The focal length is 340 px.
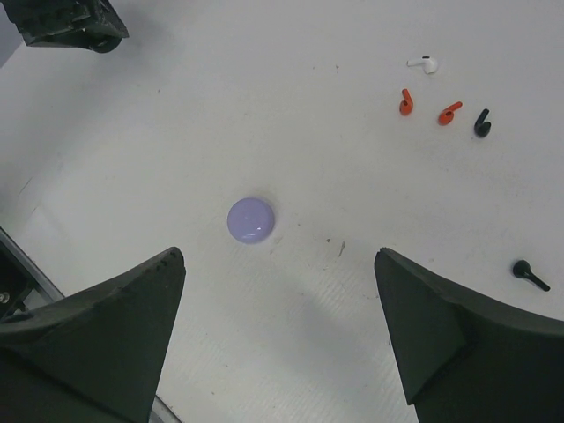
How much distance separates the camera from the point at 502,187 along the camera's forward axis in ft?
1.074

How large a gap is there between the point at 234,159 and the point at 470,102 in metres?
0.262

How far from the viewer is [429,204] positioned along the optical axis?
1.110 feet

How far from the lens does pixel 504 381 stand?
0.065 metres

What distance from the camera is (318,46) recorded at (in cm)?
41.7

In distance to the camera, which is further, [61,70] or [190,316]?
[61,70]

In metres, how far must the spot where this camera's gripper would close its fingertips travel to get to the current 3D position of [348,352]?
0.214

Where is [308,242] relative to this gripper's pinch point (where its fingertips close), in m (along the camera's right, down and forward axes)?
(0.028, 0.012, 0.207)

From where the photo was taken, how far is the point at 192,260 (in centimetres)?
38.0

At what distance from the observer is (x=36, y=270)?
0.426 m

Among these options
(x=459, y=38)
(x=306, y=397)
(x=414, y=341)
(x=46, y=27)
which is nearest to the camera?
(x=414, y=341)

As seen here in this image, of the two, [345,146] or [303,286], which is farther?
[345,146]

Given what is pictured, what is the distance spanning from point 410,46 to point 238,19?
22.8cm

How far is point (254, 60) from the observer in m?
0.434

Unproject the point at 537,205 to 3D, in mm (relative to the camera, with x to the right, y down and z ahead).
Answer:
(236, -8, 316)

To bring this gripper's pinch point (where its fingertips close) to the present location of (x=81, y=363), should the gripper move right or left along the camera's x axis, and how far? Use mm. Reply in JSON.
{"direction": "left", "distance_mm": 42}

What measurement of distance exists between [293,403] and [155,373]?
244 millimetres

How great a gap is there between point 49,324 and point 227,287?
0.301 m

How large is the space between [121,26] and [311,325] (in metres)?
0.414

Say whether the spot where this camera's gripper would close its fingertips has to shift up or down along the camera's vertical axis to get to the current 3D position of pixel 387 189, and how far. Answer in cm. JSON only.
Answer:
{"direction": "up", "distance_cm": 4.2}

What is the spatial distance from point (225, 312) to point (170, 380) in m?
0.089

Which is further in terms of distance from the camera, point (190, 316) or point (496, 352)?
point (190, 316)

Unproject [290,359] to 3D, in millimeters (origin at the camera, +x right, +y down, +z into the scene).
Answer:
(7, 141, 330)

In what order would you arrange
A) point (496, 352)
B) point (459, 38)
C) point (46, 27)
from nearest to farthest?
point (496, 352) < point (46, 27) < point (459, 38)

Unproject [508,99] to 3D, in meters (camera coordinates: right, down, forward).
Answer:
(0.231, -0.118, 0.348)

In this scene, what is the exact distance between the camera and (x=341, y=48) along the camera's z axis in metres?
0.409

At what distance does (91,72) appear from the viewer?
495 mm
